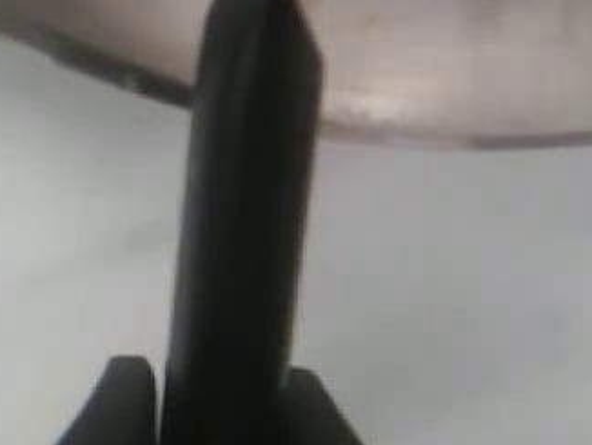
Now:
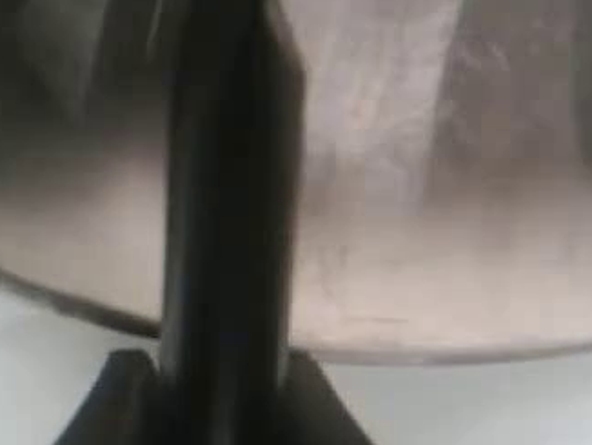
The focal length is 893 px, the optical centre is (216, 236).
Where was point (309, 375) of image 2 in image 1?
on the gripper
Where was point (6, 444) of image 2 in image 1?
out of view
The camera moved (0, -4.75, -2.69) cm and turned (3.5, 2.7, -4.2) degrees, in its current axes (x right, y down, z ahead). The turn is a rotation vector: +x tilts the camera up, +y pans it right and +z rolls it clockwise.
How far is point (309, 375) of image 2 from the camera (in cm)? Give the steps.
Match in image 1: it moves with the camera, so can't triangulate
Estimated depth ≈ 11.0 cm
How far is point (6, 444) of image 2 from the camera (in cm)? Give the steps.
Match in image 1: out of view, so can't triangulate
Estimated depth ≈ 14.6 cm
